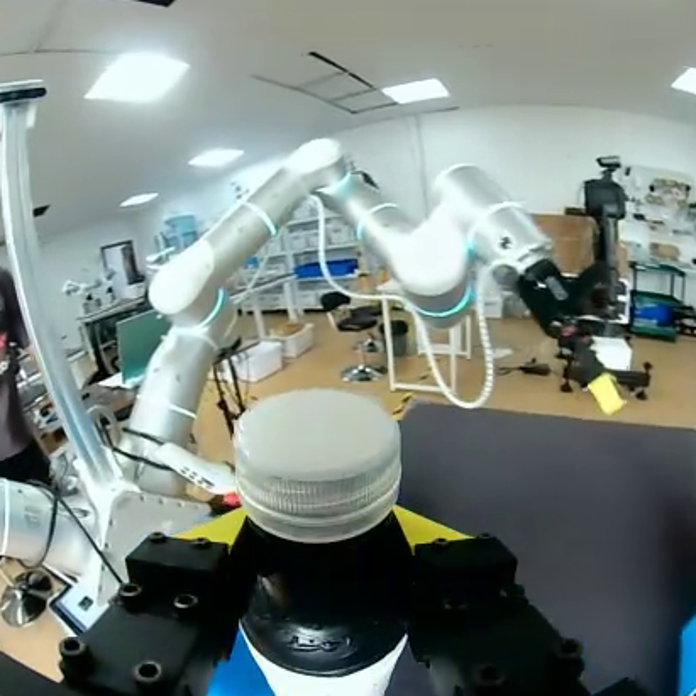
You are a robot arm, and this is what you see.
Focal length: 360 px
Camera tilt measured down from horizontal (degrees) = 20
